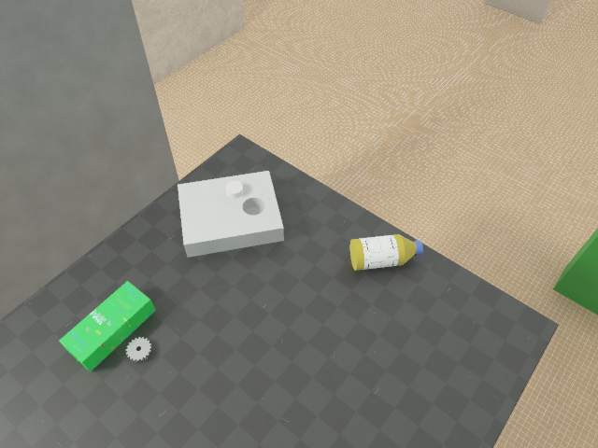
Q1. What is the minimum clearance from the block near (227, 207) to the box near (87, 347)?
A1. 12.4 cm

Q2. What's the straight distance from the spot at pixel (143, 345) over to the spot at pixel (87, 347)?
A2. 9.3 cm

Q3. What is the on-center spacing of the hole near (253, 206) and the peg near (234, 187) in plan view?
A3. 5.8 cm

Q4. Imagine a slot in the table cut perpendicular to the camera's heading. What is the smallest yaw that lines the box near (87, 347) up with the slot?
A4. 52 degrees

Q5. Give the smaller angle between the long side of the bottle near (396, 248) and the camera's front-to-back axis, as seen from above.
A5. 81 degrees

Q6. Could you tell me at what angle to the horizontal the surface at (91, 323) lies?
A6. 0 degrees

